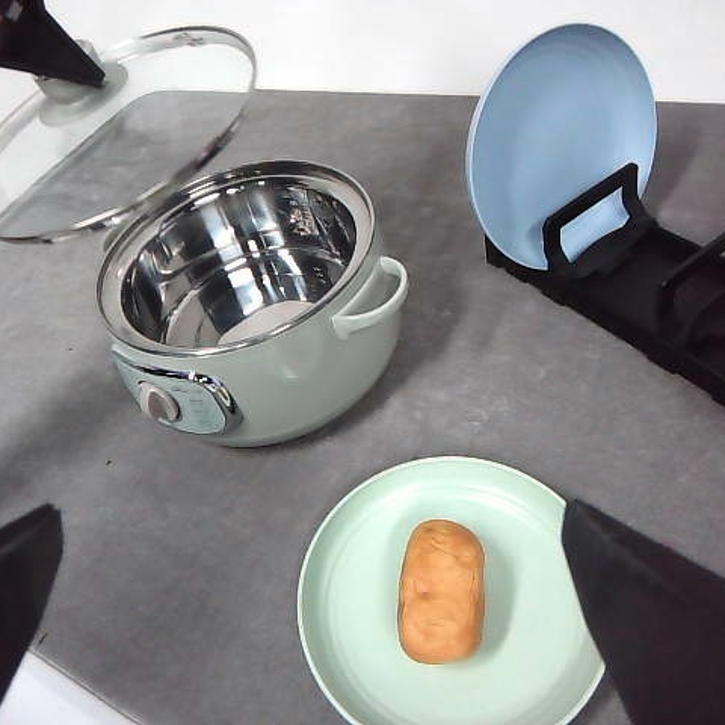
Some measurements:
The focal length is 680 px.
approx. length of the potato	88 millimeters
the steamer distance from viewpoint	674 millimeters
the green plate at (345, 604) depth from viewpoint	468 millimeters
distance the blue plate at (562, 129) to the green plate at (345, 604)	440 millimeters
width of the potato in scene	51 millimeters
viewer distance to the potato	410 millimeters
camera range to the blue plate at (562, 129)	601 millimeters
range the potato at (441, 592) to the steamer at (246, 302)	358 millimeters
